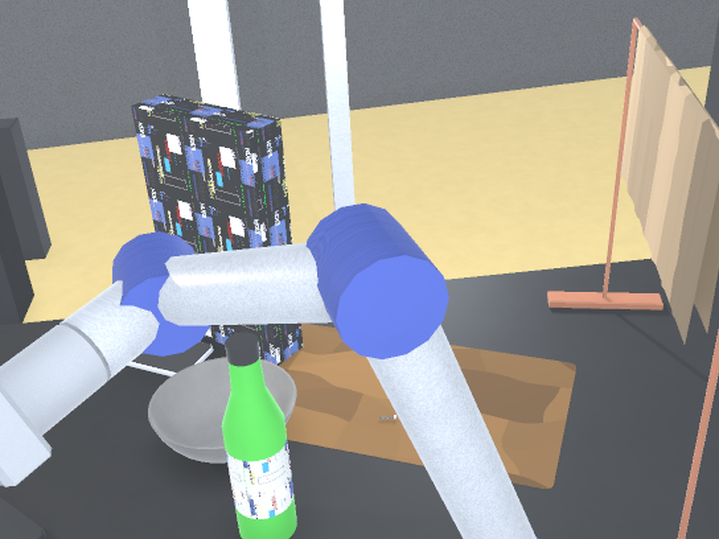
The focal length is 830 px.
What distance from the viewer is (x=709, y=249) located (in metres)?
0.699

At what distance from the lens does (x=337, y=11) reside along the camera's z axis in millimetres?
2144

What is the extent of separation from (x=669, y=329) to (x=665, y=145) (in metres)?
0.410

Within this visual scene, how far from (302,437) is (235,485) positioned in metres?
0.180

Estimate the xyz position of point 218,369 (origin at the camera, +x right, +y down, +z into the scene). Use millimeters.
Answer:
(-174, 123, 1036)

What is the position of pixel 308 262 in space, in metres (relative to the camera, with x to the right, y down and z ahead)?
(-0.029, -0.004, 0.474)

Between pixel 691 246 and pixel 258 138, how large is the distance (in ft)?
1.625

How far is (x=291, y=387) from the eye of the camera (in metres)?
0.984

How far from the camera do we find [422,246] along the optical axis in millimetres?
2982

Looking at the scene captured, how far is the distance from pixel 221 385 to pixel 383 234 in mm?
635

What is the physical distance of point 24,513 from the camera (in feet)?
2.961

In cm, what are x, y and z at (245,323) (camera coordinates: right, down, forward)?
(-7.2, 3.4, 52.8)

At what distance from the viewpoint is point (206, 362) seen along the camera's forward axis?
3.380ft

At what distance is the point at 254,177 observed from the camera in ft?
3.205

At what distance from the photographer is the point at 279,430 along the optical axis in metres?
0.788

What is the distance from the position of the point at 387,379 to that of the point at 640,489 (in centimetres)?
51.4

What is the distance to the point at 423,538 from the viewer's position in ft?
2.761
